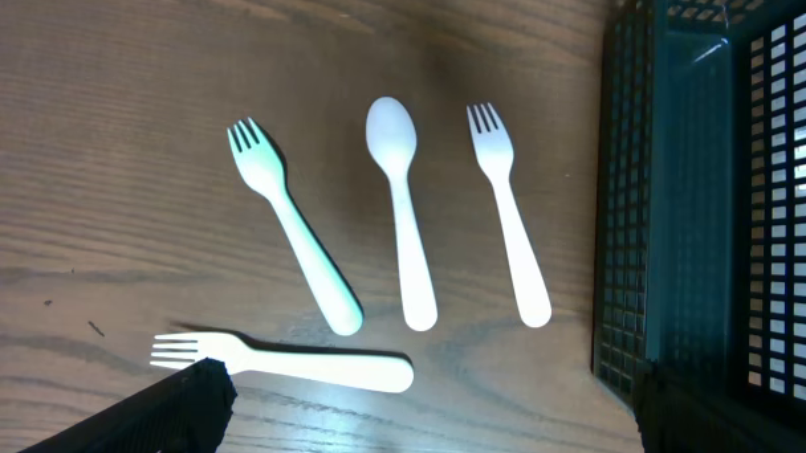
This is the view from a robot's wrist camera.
Does aligning the hand with the spoon at pixel <390, 130> involve moving right?
Answer:
No
Does aligning the hand with the fork at pixel <491, 138> involve moving right?
Answer:
Yes
Would the gripper still be short of the fork at pixel <491, 138> after advancing 10 centimetres in the direction it points?
Answer:
Yes
